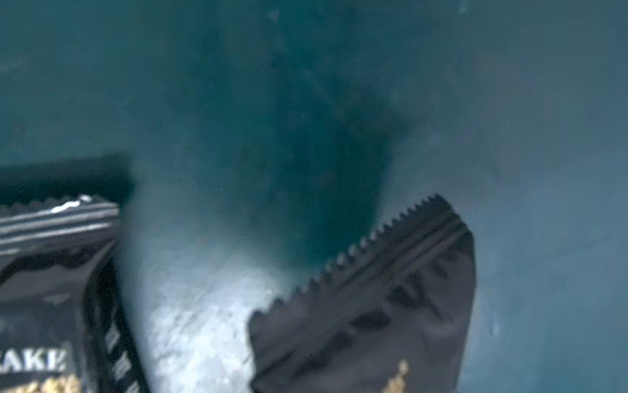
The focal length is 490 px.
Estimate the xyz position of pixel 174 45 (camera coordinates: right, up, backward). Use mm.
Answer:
(-28, 29, -100)

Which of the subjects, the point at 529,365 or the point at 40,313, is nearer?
the point at 40,313

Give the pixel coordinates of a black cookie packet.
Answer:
(363,323)

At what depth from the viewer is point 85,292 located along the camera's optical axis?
0.100 m

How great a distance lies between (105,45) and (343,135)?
5.2cm

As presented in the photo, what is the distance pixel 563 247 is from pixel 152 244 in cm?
10.2

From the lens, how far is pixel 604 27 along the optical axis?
0.106 metres

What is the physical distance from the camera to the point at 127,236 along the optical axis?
0.113 m

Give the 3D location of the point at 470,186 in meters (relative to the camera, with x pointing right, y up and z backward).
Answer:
(0.038, 0.003, -0.116)

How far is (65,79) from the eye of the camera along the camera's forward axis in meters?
0.100

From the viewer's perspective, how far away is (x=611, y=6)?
0.344 ft

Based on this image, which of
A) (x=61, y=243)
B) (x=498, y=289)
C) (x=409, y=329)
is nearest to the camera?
(x=409, y=329)

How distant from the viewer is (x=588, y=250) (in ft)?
0.412

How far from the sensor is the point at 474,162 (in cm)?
11.4

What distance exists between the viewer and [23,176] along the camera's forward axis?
0.347 feet

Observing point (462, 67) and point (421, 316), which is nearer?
point (421, 316)

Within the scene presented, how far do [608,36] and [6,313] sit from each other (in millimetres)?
139

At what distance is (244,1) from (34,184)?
0.057 m
